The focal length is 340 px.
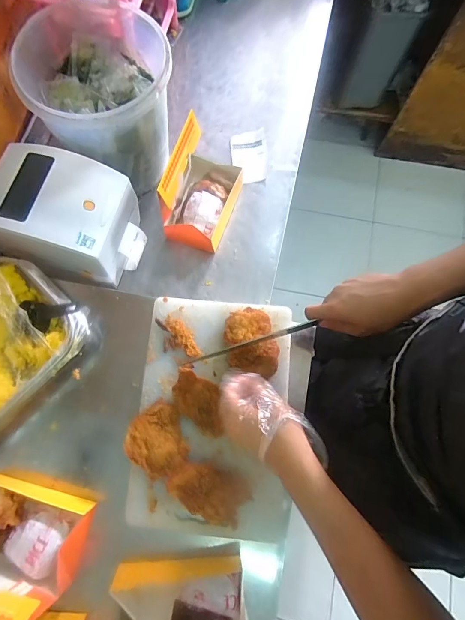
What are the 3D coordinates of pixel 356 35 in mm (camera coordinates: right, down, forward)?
(423, -941, 1282)

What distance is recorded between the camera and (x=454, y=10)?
122.2 centimetres

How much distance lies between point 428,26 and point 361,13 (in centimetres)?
23.8

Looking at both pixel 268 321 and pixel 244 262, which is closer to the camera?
pixel 268 321

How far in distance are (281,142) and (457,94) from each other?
3.008 ft

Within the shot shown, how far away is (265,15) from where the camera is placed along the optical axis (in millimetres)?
884

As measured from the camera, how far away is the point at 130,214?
0.639 meters

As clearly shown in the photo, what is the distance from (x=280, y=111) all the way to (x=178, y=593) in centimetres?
92.3

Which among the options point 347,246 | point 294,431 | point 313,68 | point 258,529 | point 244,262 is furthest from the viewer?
point 347,246

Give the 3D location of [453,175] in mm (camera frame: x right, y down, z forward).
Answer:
(973, -586, 1629)

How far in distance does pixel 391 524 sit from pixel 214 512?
0.232 metres

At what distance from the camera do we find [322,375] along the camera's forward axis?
52.2 cm

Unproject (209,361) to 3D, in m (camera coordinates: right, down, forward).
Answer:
(-0.039, 0.086, 0.557)

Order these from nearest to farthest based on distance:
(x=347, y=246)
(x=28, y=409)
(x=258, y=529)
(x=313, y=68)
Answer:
(x=258, y=529)
(x=28, y=409)
(x=313, y=68)
(x=347, y=246)

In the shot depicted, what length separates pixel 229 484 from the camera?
489mm

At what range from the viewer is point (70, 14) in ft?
2.088

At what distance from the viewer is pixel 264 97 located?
84.0 centimetres

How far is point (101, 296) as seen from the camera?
59.1 centimetres

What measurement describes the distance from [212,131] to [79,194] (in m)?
0.387

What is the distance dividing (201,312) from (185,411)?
0.163 meters

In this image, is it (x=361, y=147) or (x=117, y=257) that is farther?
(x=361, y=147)

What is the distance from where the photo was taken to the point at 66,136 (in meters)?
0.569

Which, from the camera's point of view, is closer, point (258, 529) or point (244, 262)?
point (258, 529)
